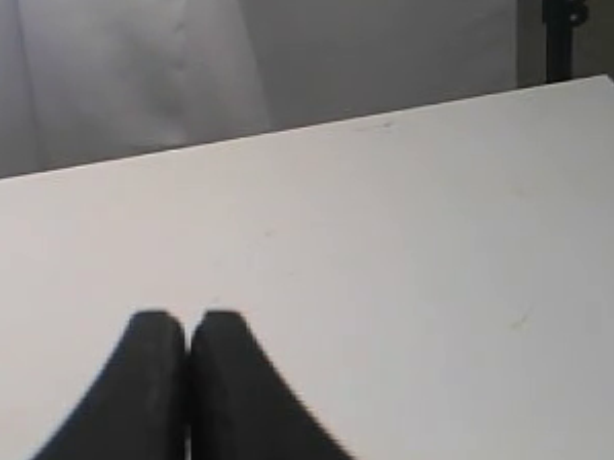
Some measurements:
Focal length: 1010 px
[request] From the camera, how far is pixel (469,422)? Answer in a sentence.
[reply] From the viewpoint of this photo, pixel (469,422) is 454 mm away.
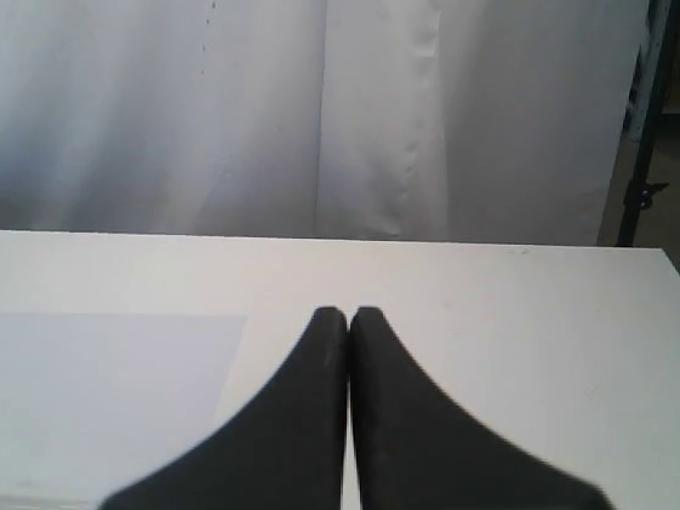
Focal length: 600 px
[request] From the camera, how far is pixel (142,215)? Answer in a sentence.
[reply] From the viewpoint of this photo, pixel (142,215) is 877 mm away.
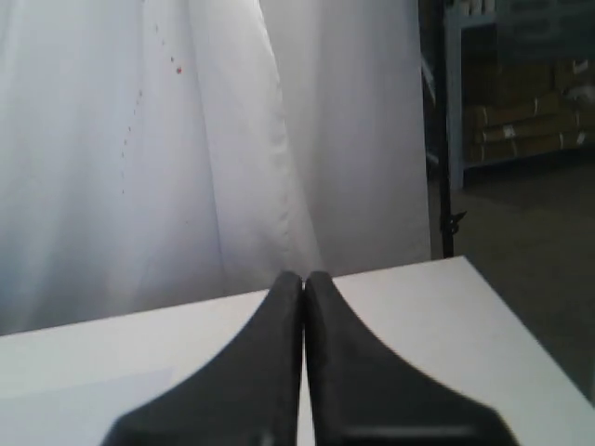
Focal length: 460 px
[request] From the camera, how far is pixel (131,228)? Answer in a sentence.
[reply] From the viewpoint of this photo, pixel (131,228) is 841 mm away.
